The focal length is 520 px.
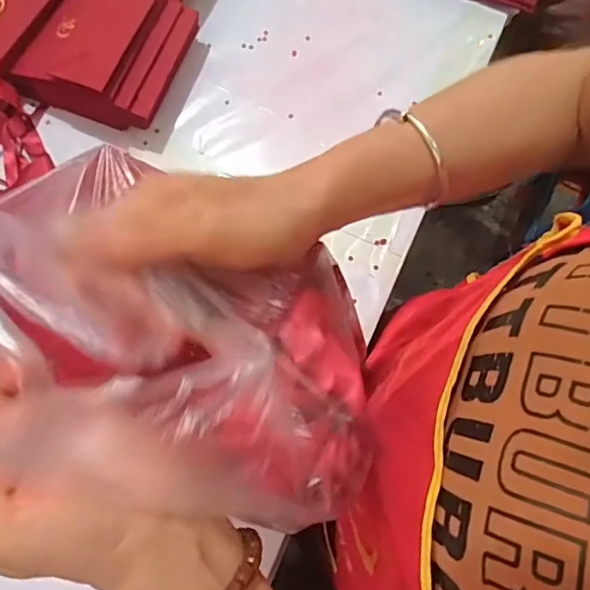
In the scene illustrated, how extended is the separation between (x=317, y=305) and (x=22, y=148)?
46.1cm

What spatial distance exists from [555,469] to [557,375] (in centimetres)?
3.1

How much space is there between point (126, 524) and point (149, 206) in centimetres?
12.2

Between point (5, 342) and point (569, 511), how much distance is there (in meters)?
0.21

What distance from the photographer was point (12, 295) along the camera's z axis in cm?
22.1

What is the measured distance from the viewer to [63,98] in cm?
54.4

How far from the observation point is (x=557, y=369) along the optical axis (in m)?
0.18

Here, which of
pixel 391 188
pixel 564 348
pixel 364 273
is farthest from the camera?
pixel 364 273

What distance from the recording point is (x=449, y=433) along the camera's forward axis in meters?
0.22

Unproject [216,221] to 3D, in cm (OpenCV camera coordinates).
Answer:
(-3.4, -3.2, 21.8)

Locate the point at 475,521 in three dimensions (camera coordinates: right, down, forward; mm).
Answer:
(62, 77, 186)

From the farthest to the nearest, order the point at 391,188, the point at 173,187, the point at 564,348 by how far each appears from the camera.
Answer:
the point at 391,188 > the point at 173,187 > the point at 564,348

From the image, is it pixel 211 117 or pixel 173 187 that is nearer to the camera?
pixel 173 187

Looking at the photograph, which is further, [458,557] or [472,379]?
[472,379]

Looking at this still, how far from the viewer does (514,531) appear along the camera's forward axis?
0.17 m

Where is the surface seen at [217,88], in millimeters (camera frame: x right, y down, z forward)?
(-90, -237, 573)

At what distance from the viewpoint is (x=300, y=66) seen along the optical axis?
582 mm

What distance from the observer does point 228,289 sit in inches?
9.13

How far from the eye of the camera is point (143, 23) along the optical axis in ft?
1.71

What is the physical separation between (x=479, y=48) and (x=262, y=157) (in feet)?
0.96

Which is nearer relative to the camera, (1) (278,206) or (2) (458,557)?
(2) (458,557)

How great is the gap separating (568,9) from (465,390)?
0.77m

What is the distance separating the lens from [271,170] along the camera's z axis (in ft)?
1.85
